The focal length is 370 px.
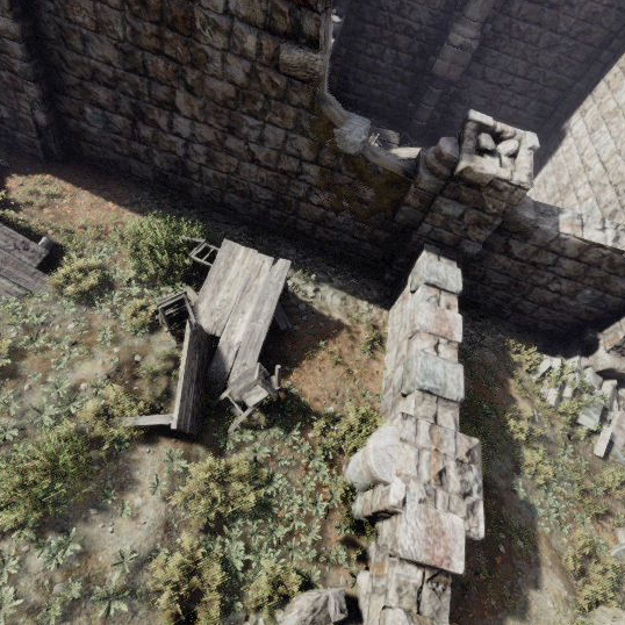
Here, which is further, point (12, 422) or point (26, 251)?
point (26, 251)

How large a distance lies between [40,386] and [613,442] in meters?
11.0

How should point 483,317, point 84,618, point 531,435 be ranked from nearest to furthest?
point 84,618
point 531,435
point 483,317

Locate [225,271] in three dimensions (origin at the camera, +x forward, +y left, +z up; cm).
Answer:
(711, 167, 79)

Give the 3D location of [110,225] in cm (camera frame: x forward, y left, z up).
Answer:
(782, 429, 184)

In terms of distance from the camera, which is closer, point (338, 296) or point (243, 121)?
point (243, 121)

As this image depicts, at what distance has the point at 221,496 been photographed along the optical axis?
5363 millimetres

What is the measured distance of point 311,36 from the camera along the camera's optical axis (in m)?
5.84

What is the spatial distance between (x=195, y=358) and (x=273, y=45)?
526cm

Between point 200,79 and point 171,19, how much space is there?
0.92 meters

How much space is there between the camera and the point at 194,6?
231 inches

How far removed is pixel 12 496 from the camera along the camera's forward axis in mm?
4669

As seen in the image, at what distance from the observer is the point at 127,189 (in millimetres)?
8651

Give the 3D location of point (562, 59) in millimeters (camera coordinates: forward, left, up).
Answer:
(12788, -8457, 8550)

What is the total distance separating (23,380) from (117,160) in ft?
17.8

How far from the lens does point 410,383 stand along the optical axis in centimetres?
578

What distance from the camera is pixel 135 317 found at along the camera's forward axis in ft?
21.4

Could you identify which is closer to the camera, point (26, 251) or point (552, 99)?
point (26, 251)

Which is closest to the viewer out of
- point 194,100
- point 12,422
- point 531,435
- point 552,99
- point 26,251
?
point 12,422

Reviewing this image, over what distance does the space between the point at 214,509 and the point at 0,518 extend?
2524 mm

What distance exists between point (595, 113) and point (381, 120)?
712 centimetres

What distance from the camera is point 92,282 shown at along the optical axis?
265 inches

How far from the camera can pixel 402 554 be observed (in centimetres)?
440
